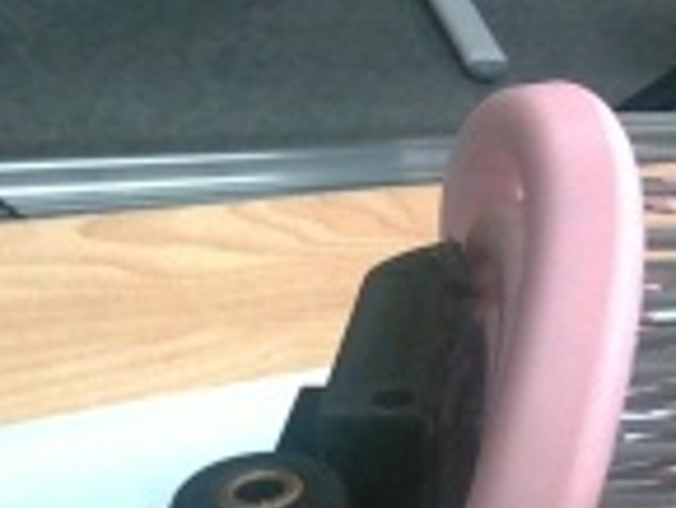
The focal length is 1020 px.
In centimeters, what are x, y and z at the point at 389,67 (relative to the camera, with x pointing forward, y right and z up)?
(152.3, 8.1, 27.5)

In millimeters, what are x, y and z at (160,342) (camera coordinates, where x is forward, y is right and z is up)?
(347, -57, -30)

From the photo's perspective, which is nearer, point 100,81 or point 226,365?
point 226,365

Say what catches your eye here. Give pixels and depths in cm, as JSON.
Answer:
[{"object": "brush", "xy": [538, 412], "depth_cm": 6.2}]

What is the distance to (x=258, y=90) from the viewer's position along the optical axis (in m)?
1.42

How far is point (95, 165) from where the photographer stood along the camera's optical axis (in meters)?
1.26

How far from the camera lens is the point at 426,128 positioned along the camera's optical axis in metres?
1.44

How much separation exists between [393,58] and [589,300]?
151.1 cm

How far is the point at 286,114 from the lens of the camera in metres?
1.40

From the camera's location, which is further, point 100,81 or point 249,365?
point 100,81

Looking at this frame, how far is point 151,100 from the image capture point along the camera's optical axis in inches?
53.77

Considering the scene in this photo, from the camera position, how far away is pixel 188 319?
35.7cm

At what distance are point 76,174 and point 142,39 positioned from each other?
290 mm

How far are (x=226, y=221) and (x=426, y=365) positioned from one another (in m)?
0.32

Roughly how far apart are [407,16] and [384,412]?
1.60 meters

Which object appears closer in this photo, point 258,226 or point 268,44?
point 258,226

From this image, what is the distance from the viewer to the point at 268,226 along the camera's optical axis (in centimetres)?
39.8

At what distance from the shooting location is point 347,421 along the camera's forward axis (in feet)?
0.26
